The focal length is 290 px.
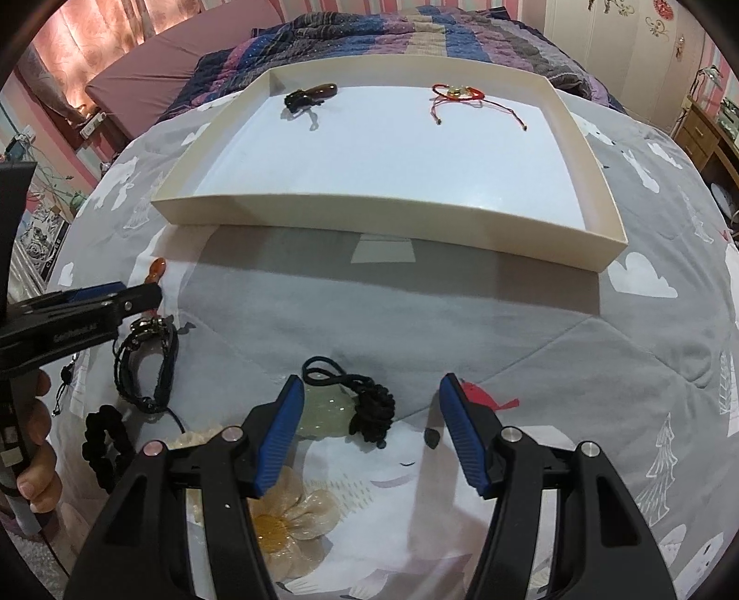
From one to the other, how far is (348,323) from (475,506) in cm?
11.2

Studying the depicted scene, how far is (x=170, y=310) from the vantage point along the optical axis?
0.539 ft

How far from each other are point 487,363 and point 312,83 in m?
0.34

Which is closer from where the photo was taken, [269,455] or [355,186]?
[269,455]

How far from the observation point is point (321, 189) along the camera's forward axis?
0.19m

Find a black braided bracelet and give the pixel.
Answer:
(146, 365)

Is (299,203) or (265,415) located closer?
(265,415)

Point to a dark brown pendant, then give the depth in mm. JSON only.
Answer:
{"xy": [311, 95], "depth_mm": 247}

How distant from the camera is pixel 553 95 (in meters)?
0.18

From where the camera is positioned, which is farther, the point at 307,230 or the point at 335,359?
the point at 307,230

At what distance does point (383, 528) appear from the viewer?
102 millimetres

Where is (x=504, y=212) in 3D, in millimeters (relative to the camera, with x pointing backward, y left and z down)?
(-121, -64, -41)

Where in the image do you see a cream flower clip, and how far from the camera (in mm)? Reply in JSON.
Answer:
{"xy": [285, 514], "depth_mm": 94}

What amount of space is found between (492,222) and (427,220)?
0.109ft

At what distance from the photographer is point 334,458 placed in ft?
0.39

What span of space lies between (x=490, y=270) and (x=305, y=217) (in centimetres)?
11.0

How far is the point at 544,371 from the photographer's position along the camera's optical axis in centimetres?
12.2

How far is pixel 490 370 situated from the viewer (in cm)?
12.7

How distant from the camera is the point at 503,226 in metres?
0.13

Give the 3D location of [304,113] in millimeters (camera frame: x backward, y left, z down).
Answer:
(-241, 66, -189)

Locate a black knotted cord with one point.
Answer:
(369, 409)

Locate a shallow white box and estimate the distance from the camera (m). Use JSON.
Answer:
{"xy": [369, 216], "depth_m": 0.150}

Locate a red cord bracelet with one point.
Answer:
(458, 93)
